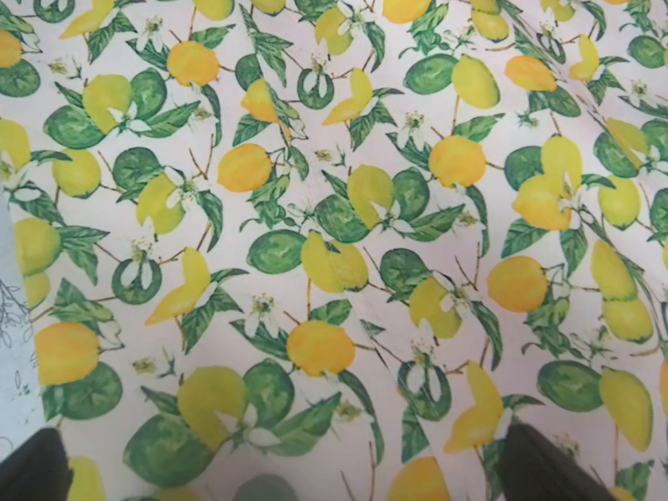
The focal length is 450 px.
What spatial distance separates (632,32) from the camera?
24.1cm

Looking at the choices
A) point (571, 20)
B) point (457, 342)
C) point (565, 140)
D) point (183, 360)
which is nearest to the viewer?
point (183, 360)

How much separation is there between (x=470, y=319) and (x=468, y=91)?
0.091m

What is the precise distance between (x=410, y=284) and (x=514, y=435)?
8.6 centimetres

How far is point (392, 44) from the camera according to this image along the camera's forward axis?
8.28 inches

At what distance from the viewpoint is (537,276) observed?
19.3 cm

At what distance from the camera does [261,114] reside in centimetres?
19.5

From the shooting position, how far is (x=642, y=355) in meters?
0.195

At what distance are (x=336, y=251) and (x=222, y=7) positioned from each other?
122 mm

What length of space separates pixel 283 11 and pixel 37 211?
139 mm

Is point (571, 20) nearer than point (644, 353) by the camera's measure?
No

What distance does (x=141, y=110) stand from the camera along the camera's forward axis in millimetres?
185

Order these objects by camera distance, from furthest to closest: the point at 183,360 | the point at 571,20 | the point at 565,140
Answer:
the point at 571,20, the point at 565,140, the point at 183,360

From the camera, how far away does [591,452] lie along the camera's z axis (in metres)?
0.180

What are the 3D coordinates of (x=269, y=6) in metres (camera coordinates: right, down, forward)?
(-0.032, -0.111, 0.207)

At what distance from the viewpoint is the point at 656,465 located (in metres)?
0.190

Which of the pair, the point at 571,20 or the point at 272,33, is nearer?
the point at 272,33

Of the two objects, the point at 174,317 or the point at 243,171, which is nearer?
the point at 174,317

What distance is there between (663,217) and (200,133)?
20.7cm

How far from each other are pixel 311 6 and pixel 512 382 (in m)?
0.176

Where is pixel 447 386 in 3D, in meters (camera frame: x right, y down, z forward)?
(0.039, 0.044, 0.173)

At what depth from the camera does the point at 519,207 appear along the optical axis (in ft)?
0.640

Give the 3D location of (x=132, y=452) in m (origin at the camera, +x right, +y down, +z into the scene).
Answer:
(-0.064, 0.059, 0.143)
